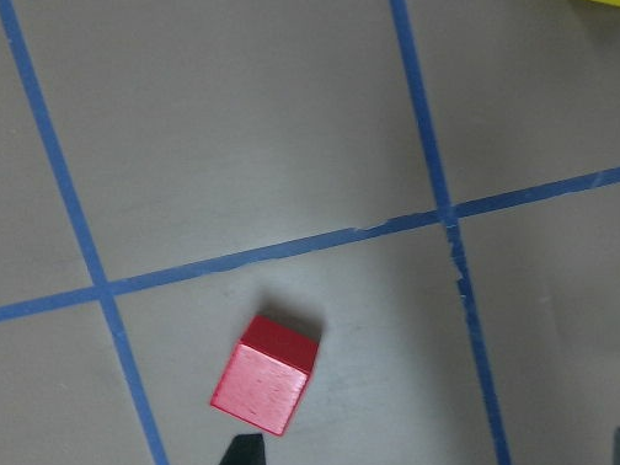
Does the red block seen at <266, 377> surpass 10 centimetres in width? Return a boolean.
false
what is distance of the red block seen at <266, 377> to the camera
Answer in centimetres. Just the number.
35.8
